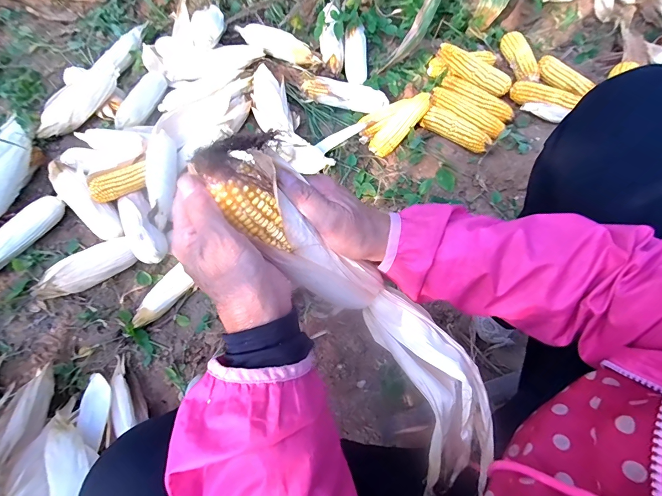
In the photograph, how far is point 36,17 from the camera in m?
0.995

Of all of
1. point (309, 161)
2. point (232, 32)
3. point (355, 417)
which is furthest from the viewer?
point (232, 32)

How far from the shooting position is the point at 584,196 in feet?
1.199

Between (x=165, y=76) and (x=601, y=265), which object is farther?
(x=165, y=76)

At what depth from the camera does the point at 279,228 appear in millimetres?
279

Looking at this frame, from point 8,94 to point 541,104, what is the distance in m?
1.307

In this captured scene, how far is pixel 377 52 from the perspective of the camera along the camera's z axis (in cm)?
89.0

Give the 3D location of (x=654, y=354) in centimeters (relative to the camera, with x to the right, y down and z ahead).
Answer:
(20.2, 6.6, 22.0)

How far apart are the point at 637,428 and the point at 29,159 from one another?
106.6 cm

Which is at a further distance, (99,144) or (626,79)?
(99,144)

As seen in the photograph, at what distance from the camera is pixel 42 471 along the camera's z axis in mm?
519

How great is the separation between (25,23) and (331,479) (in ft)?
4.552

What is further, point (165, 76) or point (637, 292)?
point (165, 76)

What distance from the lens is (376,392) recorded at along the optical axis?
0.629 metres

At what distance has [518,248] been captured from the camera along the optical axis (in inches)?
11.79

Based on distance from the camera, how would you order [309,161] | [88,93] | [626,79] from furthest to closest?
[88,93], [309,161], [626,79]

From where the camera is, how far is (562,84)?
0.834 metres

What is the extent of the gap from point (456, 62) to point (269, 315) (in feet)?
2.569

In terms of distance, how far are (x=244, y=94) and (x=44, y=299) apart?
614 mm

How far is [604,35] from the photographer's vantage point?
35.76 inches

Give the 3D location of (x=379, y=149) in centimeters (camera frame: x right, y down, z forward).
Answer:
(10.5, -21.3, 76.6)

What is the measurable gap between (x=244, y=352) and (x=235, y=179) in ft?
0.399

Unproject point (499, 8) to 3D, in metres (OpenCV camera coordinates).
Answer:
(0.414, -0.589, 0.866)
